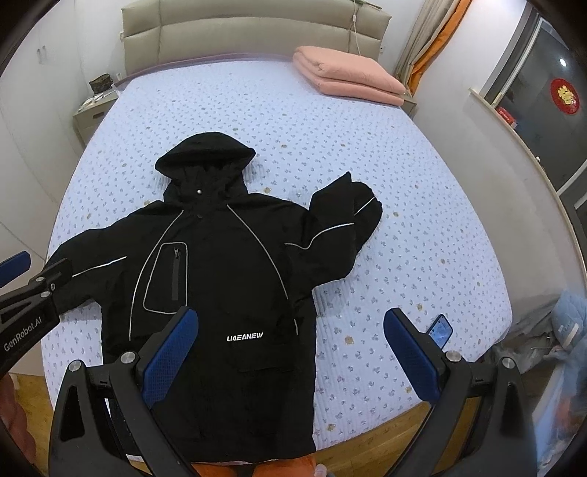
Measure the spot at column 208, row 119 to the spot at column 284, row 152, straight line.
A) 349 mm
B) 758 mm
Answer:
A
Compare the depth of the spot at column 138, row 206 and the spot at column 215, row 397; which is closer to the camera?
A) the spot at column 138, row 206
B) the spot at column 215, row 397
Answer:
B
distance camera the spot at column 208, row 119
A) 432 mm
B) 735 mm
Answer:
B
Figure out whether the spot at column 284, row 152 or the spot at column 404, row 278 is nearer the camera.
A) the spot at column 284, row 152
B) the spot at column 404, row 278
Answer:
B
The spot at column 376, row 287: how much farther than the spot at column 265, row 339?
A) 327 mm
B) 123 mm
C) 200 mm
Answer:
B
